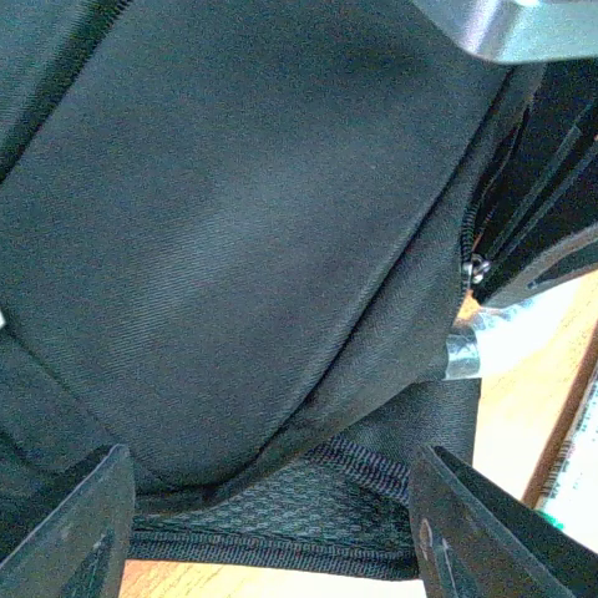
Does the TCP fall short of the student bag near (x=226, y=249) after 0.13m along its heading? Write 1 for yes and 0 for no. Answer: 0
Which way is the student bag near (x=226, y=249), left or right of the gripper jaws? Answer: Left
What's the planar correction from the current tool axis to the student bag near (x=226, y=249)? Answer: 0.013m to the left, 0.029m up
